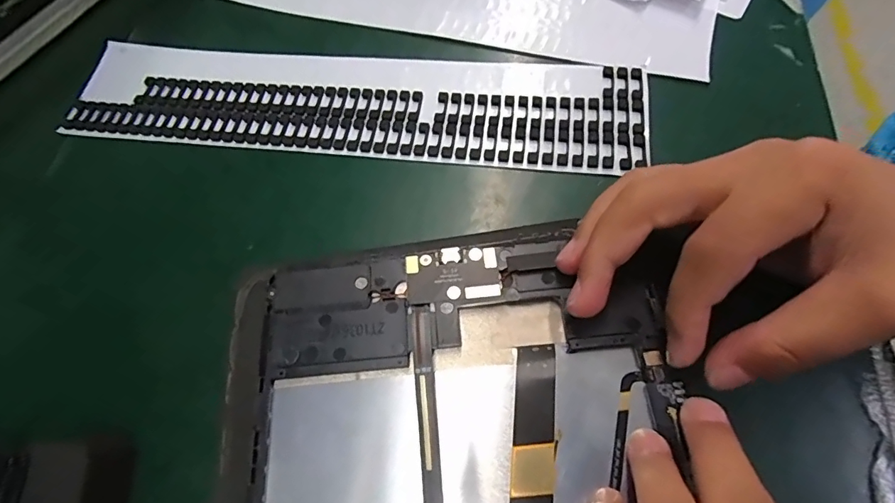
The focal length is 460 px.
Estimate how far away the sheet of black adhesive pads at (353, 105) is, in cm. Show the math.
Edge pixels: (81, 94), (647, 123)
Real size ≈ 30.1 cm
Size in pixels = √((647 - 81)² + (123 - 94)²) = 567 px
Depth = focal length · real size / size in pixels = 460 · 30.1 / 567 = 24.4 cm
